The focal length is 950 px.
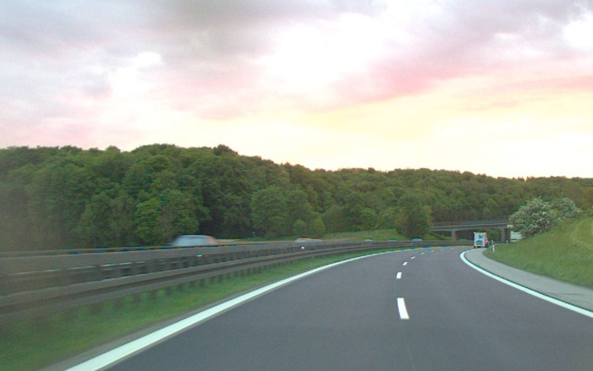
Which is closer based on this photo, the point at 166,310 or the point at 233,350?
the point at 233,350

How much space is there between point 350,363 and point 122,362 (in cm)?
274

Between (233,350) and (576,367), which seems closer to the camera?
(576,367)

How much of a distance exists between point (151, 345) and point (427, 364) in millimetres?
4029

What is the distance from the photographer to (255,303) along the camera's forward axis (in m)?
21.5

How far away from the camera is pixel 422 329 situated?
15.6 metres

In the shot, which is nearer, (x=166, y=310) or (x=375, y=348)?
(x=375, y=348)

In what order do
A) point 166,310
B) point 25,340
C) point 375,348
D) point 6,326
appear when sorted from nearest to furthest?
point 6,326 → point 25,340 → point 375,348 → point 166,310

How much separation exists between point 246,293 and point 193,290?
2.30 m

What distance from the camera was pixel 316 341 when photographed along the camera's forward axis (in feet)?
45.4

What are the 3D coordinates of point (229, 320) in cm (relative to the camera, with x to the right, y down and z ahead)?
(-118, 230, 1706)

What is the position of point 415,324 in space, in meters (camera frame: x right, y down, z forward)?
(2.09, 2.34, 16.55)

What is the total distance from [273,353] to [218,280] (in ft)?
51.8

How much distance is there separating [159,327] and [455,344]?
5.08 metres

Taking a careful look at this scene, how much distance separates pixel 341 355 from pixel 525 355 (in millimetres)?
2441

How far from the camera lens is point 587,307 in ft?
69.6

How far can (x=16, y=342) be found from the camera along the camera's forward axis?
39.7ft

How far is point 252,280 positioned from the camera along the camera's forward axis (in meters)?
30.4

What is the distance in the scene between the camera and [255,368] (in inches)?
435

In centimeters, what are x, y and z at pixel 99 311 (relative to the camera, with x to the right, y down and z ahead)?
(-324, 200, 1613)

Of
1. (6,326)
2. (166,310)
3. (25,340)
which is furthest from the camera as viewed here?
(166,310)

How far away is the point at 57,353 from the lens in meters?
11.8

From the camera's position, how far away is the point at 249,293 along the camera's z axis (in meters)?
25.0
